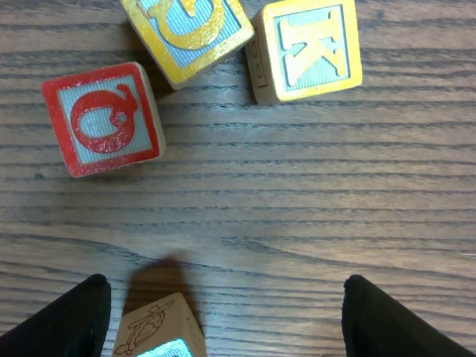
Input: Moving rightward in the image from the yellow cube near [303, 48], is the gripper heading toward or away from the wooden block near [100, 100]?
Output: Away from
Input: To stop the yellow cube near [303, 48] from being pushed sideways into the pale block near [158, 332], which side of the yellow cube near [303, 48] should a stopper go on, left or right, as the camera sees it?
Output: Left
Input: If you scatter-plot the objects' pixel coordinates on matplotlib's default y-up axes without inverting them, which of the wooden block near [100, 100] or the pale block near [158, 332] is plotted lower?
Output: The wooden block
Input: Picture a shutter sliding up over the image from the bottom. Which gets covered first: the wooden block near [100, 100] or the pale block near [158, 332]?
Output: The pale block
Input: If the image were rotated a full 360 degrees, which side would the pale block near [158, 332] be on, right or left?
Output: Left
